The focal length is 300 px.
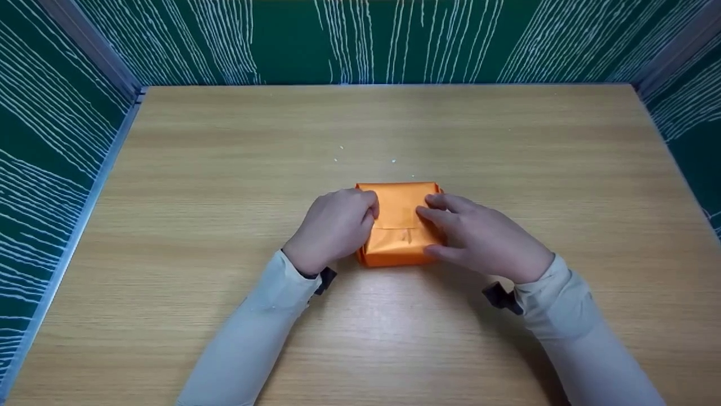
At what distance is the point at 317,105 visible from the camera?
651 millimetres

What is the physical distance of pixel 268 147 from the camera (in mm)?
613

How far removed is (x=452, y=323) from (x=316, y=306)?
210 millimetres

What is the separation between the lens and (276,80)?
1.427 m

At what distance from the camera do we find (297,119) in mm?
637

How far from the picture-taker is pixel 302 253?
0.343m

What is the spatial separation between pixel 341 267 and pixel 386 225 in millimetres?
109

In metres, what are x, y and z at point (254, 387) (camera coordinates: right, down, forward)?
(-0.114, 0.223, 0.365)

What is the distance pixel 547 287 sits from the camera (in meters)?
0.319

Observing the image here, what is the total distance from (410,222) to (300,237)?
0.589 ft

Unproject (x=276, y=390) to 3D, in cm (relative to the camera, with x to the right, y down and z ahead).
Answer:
(-9.8, 25.9, 41.6)

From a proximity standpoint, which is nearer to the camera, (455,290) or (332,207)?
(332,207)

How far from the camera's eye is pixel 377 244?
44.1cm

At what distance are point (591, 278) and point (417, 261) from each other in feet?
0.960

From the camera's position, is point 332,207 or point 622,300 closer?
point 332,207

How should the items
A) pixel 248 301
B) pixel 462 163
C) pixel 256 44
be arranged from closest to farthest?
pixel 248 301 < pixel 462 163 < pixel 256 44

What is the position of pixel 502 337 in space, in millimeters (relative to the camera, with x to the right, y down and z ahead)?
(232, 194, 440)

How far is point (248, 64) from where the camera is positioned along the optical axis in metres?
0.678

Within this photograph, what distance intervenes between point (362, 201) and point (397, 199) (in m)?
0.107

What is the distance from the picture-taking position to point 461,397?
406 mm

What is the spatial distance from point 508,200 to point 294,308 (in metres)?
0.421

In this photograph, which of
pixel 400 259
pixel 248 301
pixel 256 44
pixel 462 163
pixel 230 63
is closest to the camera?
pixel 248 301
